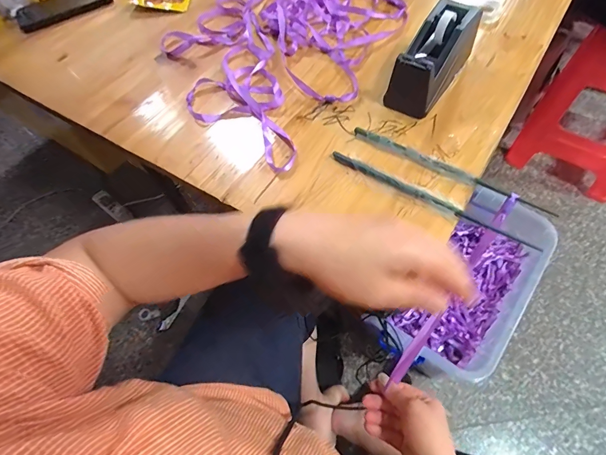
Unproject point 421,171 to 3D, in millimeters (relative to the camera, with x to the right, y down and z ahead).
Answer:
(136, -65, 396)

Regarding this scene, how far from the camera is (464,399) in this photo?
91.1 cm

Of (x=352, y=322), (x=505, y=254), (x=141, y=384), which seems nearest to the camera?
(x=141, y=384)

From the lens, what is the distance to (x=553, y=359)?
938 mm

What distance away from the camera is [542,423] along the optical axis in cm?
86.1

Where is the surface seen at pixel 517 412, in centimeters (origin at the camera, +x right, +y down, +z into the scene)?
(55.1, 47.3, 87.6)

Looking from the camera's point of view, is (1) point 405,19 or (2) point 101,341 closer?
(2) point 101,341

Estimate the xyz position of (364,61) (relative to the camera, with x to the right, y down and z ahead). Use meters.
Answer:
(0.090, -0.239, 0.502)

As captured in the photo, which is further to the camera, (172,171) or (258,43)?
(258,43)

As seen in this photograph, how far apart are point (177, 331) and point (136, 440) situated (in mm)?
949

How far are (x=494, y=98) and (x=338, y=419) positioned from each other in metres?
0.69

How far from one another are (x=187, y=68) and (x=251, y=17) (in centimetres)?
14.4

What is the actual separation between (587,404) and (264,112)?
1069 millimetres

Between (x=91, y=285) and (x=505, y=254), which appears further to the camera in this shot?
(x=505, y=254)

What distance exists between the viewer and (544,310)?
99.6 cm

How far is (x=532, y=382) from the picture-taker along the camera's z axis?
0.91 meters

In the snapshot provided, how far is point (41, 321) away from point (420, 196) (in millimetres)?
348

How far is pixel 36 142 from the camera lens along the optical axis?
1796 mm

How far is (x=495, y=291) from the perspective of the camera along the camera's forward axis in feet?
2.87

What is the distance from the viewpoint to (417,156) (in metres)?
0.40

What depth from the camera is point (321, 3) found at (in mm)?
580

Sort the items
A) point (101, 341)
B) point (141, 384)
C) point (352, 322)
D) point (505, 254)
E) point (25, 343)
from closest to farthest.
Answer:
1. point (25, 343)
2. point (101, 341)
3. point (141, 384)
4. point (505, 254)
5. point (352, 322)

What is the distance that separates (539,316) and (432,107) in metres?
0.86
